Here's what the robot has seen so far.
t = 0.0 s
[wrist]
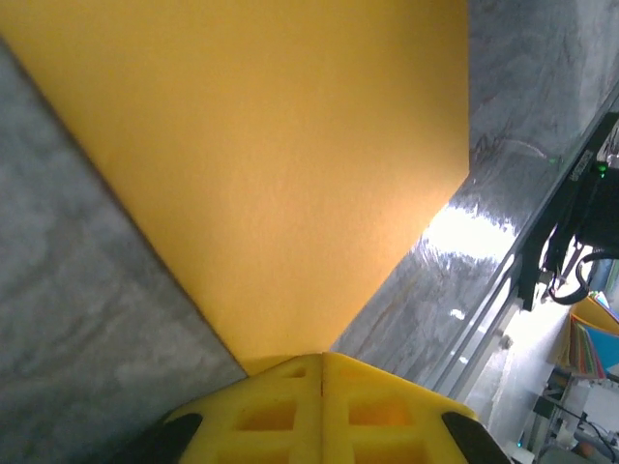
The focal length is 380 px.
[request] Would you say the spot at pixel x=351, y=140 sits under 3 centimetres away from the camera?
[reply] No
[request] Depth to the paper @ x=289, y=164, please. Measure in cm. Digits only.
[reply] 6.8
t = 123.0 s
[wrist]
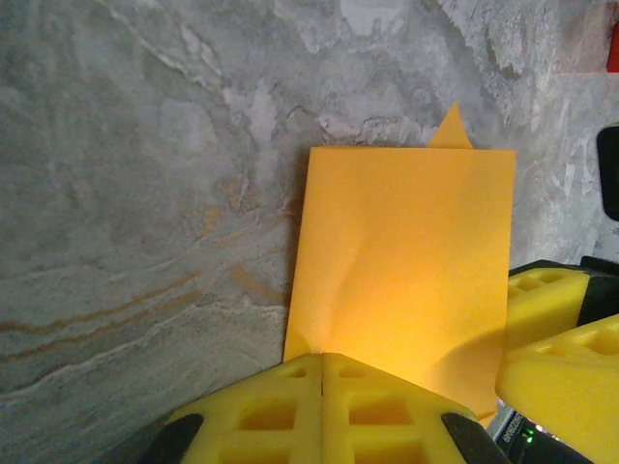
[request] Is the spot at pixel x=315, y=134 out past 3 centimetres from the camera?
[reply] Yes
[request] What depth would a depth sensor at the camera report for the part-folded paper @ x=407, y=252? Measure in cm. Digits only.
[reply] 10.2
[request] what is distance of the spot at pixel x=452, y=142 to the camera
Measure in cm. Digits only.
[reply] 11.4
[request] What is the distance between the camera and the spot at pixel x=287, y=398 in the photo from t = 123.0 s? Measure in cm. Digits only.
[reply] 7.0
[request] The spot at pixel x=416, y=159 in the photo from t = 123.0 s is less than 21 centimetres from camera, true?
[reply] Yes
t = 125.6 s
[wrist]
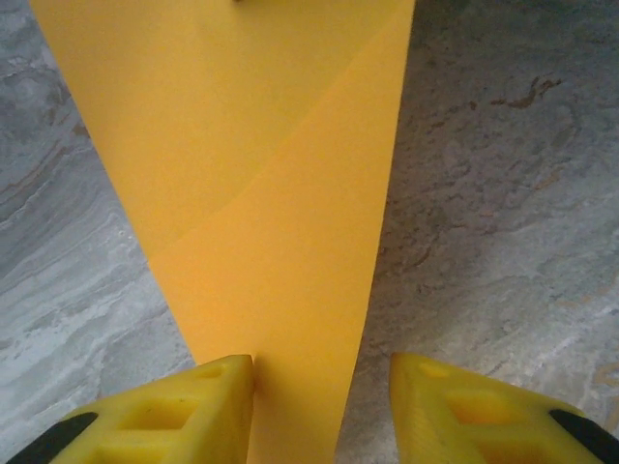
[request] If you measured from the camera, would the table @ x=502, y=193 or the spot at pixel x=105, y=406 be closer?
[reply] spot at pixel x=105, y=406
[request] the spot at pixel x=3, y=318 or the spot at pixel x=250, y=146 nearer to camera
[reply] spot at pixel x=250, y=146
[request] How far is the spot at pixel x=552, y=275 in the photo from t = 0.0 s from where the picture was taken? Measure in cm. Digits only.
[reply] 26.0
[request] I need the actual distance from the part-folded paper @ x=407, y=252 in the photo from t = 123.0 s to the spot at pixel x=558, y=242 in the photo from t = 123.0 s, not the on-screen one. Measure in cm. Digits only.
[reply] 23.9
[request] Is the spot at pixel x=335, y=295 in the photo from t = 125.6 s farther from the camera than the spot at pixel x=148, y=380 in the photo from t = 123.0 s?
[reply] Yes
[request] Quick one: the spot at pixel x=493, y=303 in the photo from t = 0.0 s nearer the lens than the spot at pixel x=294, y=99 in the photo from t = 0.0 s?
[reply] No
